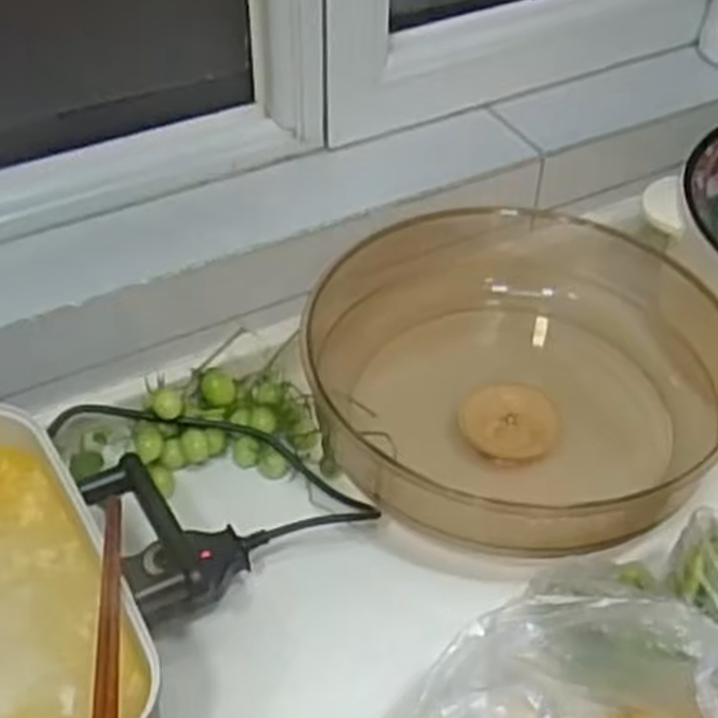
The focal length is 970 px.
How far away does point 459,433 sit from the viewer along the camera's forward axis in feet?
2.728

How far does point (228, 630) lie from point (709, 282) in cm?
49.6

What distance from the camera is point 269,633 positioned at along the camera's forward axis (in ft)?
2.295

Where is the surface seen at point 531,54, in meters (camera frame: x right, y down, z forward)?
(0.168, -0.285, 0.975)

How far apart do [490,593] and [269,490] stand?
20.7cm

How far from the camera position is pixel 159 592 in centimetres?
59.5

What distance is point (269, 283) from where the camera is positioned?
86.2 centimetres

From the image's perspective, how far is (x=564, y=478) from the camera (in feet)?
2.739

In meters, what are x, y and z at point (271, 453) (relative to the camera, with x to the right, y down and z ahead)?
(-0.071, 0.082, 0.804)

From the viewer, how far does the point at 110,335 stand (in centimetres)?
85.0

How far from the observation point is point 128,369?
2.684ft

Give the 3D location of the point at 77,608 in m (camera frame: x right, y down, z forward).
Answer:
(-0.181, 0.163, 0.619)

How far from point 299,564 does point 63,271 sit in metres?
0.326

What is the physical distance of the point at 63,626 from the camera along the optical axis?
61.0 centimetres

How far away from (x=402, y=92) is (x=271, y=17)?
0.463ft

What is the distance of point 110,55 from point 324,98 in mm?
183

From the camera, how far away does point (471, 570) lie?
75.6cm

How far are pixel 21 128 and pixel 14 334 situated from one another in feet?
0.550
